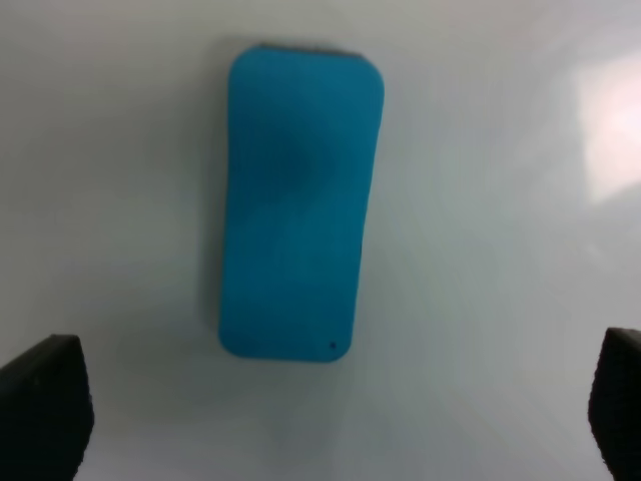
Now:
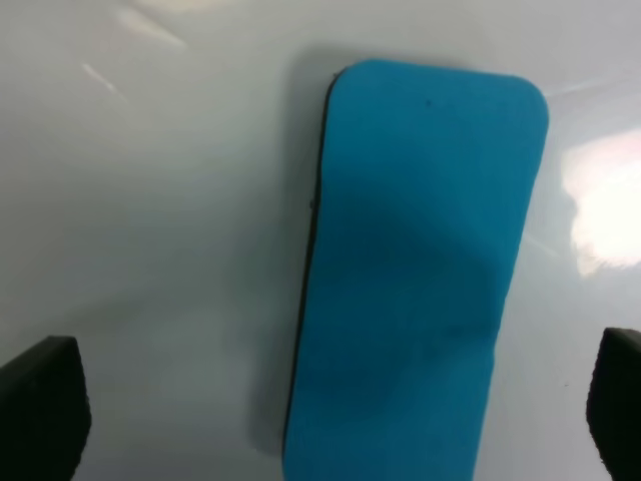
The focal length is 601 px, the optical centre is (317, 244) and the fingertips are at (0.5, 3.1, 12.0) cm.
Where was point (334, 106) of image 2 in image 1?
[233, 84]
